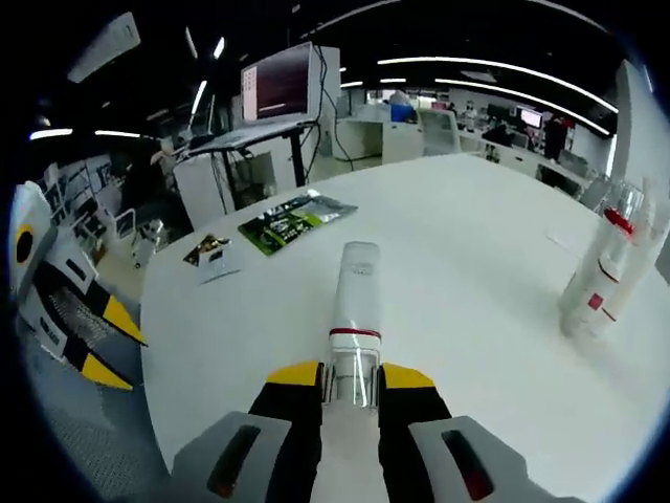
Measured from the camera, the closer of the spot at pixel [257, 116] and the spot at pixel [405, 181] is the spot at pixel [405, 181].
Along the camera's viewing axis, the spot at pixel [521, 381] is 0.117 m out.
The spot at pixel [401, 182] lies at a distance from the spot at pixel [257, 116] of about 0.535 m.
